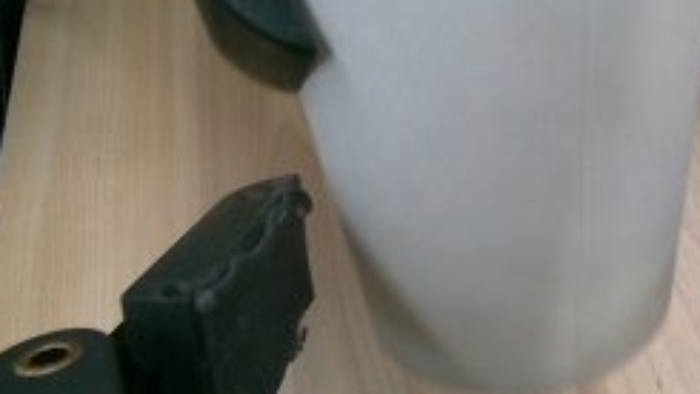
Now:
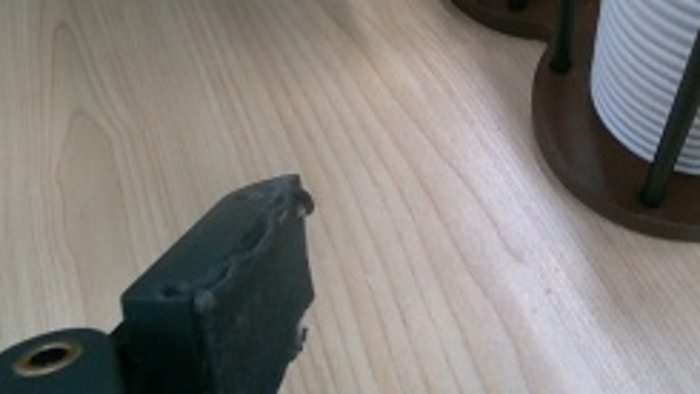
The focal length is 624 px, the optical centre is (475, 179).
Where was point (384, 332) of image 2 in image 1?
out of view
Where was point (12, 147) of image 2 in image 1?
[222, 157]
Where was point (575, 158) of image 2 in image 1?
out of view
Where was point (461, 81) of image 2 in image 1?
out of view
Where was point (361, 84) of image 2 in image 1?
hidden
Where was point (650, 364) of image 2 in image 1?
out of view
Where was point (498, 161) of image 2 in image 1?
out of view
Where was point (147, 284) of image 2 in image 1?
on the gripper
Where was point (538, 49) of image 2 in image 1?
out of view
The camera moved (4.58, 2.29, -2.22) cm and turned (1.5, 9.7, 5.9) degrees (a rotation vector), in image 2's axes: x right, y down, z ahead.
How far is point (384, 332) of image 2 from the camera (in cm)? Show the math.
In image 1: out of view, so can't triangulate
Estimated depth ≈ 19.8 cm
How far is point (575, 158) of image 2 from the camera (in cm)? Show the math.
In image 1: out of view, so can't triangulate
Estimated depth ≈ 21.5 cm
